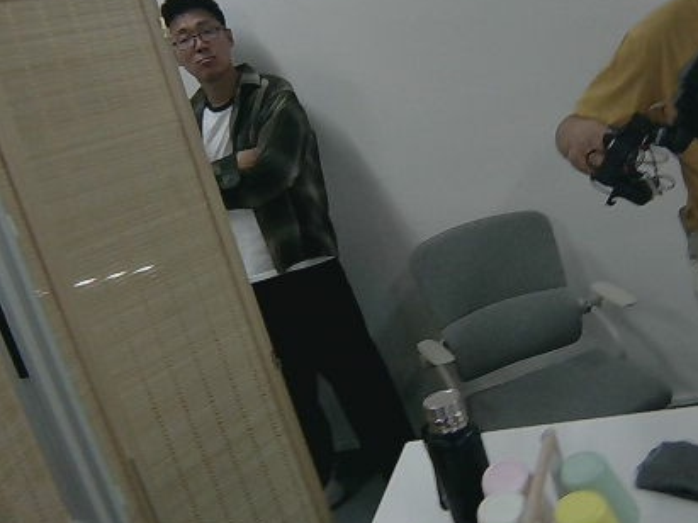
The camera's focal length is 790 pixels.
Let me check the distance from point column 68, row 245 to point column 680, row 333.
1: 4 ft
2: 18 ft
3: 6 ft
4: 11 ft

3

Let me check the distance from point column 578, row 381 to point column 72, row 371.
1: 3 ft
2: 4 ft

2

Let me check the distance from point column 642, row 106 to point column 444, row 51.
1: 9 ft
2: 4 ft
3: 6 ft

2

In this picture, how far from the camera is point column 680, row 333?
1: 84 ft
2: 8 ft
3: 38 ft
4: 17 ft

2

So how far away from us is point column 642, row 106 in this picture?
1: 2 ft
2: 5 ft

2

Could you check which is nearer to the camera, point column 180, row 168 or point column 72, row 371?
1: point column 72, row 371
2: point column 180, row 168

1

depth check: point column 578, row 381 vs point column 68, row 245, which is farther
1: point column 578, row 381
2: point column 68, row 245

1

